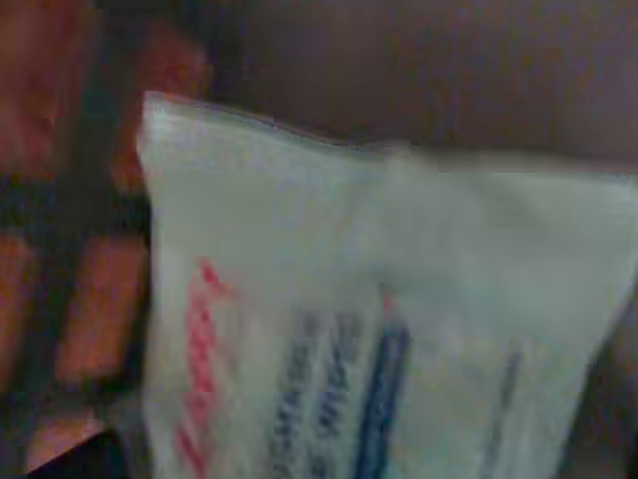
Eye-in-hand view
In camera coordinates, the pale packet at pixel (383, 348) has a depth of 3.2 inches.
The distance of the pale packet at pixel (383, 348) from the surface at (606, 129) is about 2.1 inches.
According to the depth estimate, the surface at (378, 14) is 4.2 inches from the camera.
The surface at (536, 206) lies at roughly 3.4 inches from the camera.
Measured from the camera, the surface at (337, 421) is 3.2 inches away.
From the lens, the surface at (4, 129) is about 3.1 inches away.
